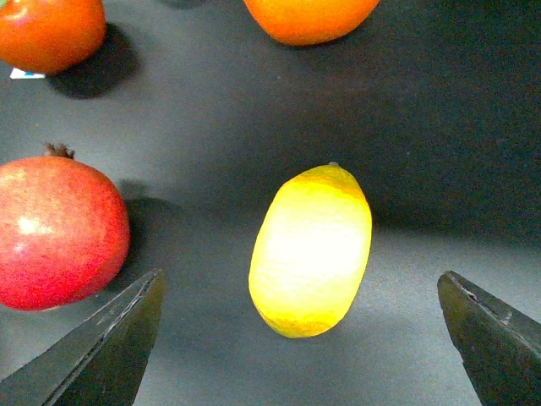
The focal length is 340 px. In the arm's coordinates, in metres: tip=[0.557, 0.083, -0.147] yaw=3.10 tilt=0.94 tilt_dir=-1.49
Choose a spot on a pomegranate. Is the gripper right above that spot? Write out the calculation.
Pomegranate: at (55, 233)
Where the gripper would land: (304, 299)
Offset right in the image ≈ -0.108 m
Offset up in the image ≈ 0.028 m
Image right, in the arm's axes = (cos(yaw), sin(yaw)) = (cos(3.10), sin(3.10)) = (-0.999, 0.042)
Image up, in the arm's axes = (-sin(yaw), cos(yaw)) = (-0.042, -0.999)
Move = offset right × image right + offset up × image up = -0.108 × (-0.999, 0.042) + 0.028 × (-0.042, -0.999) = (0.107, -0.033) m
New position = tip + move = (0.557, 0.083) + (0.107, -0.033) = (0.664, 0.050) m
Distance to move = √(0.107² + (-0.033)²) = 0.112 m
Lined up (within 0.02 m)? 0.112 ≥ 0.02, so no
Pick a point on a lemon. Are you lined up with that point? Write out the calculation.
Lemon: at (311, 250)
Where the gripper would land: (304, 299)
Offset right in the image ≈ 0.003 m
Offset up in the image ≈ 0.018 m
Image right, in the arm's axes = (cos(yaw), sin(yaw)) = (cos(3.10), sin(3.10)) = (-0.999, 0.042)
Image up, in the arm's axes = (-sin(yaw), cos(yaw)) = (-0.042, -0.999)
Move = offset right × image right + offset up × image up = 0.003 × (-0.999, 0.042) + 0.018 × (-0.042, -0.999) = (-0.004, -0.018) m
New position = tip + move = (0.557, 0.083) + (-0.004, -0.018) = (0.553, 0.065) m
Distance to move = √((-0.004)² + (-0.018)²) = 0.018 m
Lined up (within 0.02 m)? 0.018 < 0.02, so yes
